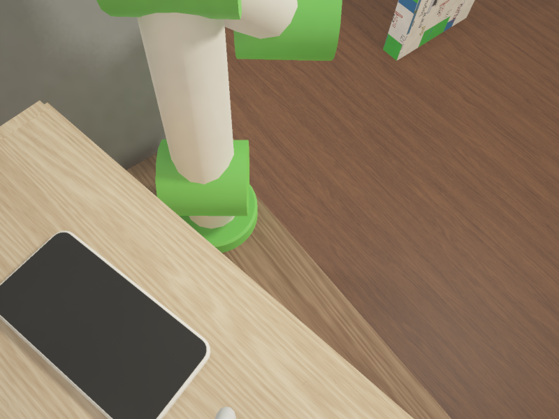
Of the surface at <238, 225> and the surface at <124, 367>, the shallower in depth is the surface at <124, 367>.
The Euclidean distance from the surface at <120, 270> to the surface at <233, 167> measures 10.1 inches.
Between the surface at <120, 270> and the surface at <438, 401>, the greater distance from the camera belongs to the surface at <438, 401>.
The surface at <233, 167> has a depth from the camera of 22.0 inches.
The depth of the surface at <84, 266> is 12.8 inches.
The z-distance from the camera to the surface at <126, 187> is 14.4 inches.
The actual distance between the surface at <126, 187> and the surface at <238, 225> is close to 12.3 inches.
